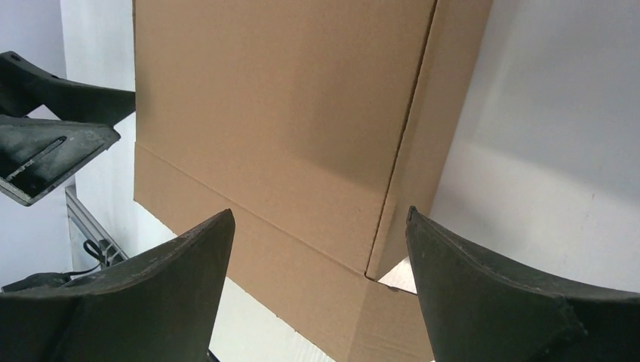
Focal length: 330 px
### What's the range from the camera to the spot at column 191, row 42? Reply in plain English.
Approximately 21.7 centimeters.

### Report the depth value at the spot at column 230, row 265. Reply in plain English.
I'd estimate 22.0 centimeters.

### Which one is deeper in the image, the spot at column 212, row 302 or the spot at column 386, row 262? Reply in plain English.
It would be the spot at column 386, row 262.

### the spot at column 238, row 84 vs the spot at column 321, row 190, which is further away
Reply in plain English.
The spot at column 238, row 84 is farther.

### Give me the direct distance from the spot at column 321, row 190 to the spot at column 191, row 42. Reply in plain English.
Roughly 14.2 centimeters in a straight line.

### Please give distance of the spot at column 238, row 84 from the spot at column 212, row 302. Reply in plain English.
They're about 12.7 centimeters apart.

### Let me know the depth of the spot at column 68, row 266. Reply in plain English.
78.1 centimeters from the camera.

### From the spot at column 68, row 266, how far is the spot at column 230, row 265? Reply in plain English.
About 80.3 centimeters apart.

